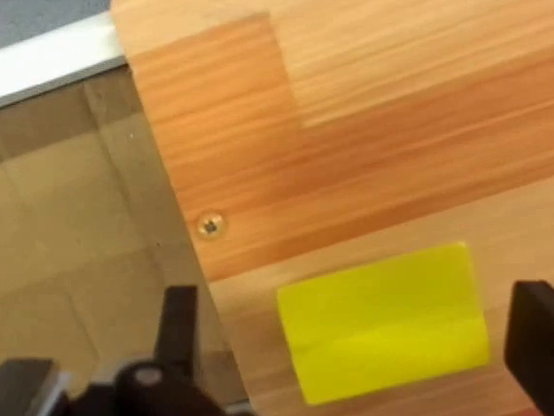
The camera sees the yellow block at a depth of 193 millimetres.
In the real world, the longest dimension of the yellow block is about 53 millimetres.
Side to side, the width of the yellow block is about 36 millimetres.
